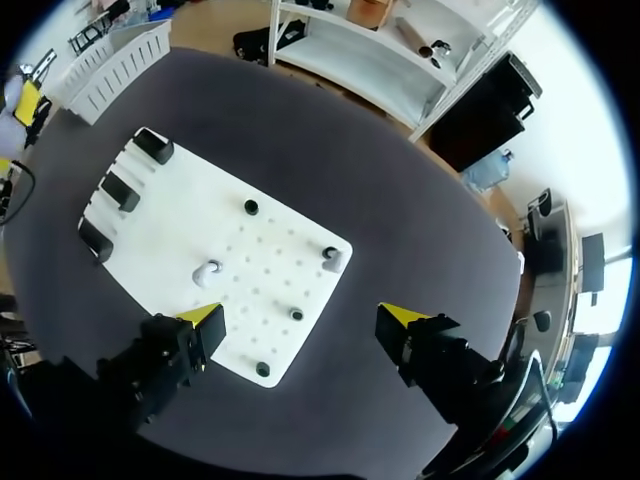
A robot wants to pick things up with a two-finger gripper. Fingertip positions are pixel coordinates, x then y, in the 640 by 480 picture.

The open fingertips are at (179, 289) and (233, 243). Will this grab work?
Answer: Yes

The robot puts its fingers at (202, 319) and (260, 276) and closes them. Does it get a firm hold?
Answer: No

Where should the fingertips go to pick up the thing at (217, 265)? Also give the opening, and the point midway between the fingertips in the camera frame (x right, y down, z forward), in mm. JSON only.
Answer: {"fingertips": [[194, 263], [228, 281]], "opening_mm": 34, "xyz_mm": [-81, 33, 162]}

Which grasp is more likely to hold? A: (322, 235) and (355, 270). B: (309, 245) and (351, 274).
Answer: B

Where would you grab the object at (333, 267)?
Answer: [[310, 247], [345, 281]]

